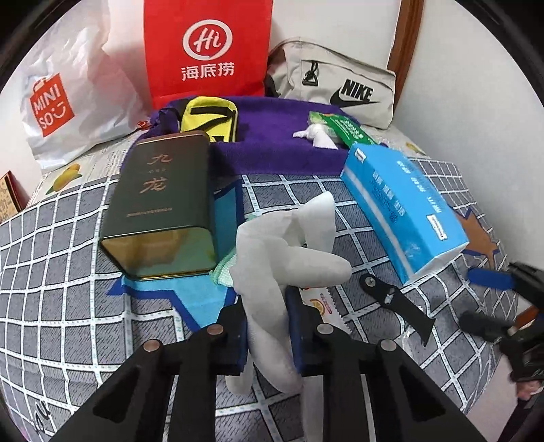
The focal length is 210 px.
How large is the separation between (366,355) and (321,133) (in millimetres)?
279

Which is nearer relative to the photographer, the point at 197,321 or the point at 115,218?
the point at 115,218

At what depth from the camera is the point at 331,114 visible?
31.5cm

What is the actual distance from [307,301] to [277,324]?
6.5 cm

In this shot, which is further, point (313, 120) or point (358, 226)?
point (313, 120)

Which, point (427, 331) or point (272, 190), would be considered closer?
point (427, 331)

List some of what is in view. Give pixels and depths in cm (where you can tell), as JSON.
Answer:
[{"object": "dark green tin", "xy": [163, 201], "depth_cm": 11.7}, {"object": "yellow pouch", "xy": [210, 119], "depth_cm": 23.0}, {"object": "purple towel", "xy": [278, 143]}, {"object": "checked bedcover", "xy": [68, 306]}, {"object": "blue tissue pack", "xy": [401, 211], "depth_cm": 15.7}, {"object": "white cloth glove", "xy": [289, 258], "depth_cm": 10.8}]

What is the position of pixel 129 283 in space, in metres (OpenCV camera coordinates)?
(-0.112, 0.037, 0.139)

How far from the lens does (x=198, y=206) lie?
11.9 centimetres

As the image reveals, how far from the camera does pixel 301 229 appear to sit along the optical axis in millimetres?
129

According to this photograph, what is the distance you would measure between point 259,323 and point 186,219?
6.9cm

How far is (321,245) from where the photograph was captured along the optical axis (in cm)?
13.6

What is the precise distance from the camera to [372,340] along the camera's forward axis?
0.13 metres

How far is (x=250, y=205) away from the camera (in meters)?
0.20

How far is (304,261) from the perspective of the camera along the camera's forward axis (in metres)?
0.11

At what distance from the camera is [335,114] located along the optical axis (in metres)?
0.31

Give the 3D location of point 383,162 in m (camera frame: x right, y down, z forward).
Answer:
(0.122, -0.079, 0.189)

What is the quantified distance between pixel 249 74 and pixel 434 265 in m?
0.41
